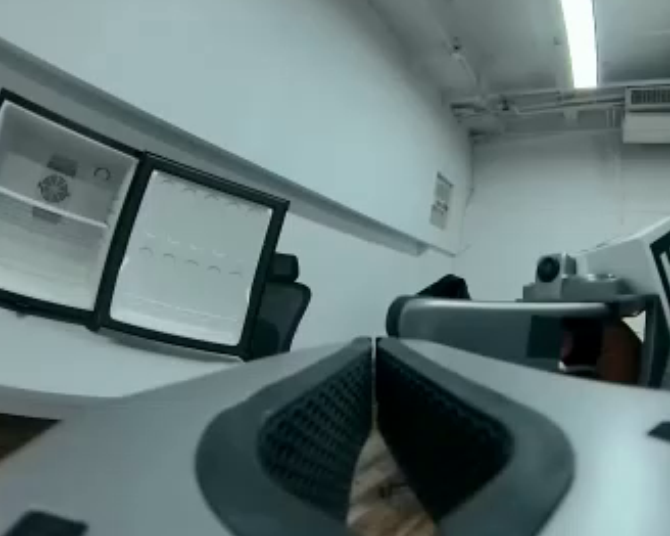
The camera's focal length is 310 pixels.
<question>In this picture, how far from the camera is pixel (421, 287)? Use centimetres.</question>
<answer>roughly 311.9 cm</answer>
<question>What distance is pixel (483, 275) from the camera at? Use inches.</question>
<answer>roughly 128.7 in</answer>
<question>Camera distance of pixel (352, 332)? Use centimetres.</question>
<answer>roughly 246.5 cm</answer>
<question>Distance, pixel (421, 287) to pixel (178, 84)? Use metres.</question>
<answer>roughly 2.721 m</answer>
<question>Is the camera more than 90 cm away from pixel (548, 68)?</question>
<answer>yes</answer>
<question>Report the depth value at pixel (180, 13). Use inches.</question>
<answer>roughly 41.4 in</answer>
